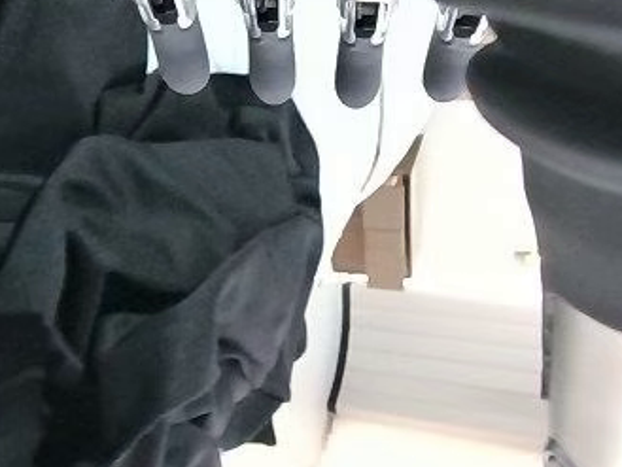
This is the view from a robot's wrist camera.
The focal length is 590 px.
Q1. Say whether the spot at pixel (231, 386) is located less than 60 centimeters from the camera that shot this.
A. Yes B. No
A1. A. Yes

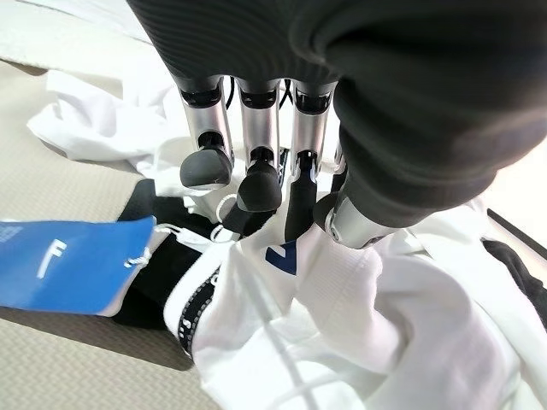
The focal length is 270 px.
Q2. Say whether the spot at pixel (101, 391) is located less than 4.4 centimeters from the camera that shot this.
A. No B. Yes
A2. A. No

